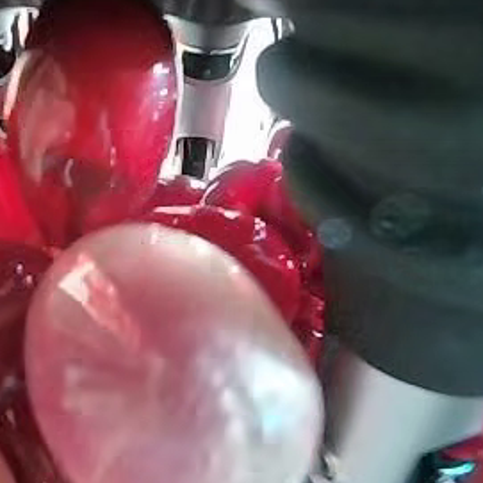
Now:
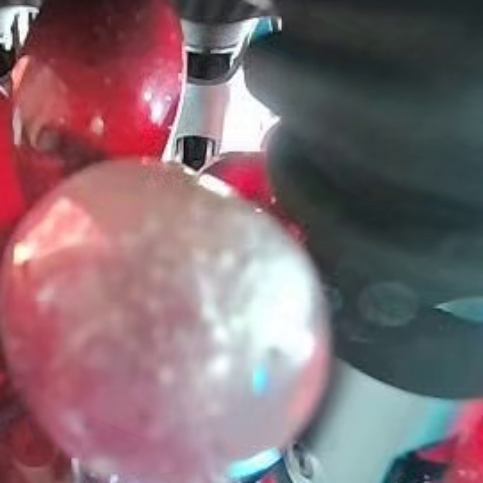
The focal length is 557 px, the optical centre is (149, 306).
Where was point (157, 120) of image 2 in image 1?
moved
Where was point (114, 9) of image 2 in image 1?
moved
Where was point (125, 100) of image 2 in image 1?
moved
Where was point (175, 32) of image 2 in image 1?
moved
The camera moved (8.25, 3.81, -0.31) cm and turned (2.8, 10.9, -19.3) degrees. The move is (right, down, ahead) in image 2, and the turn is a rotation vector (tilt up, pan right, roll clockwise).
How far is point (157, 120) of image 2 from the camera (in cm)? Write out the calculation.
Same point in image 1: it moved, so can't triangulate
Depth by eye ~ 7.4 cm
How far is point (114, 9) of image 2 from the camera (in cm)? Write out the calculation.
Same point in image 1: it moved, so can't triangulate
Depth by eye ~ 7.0 cm
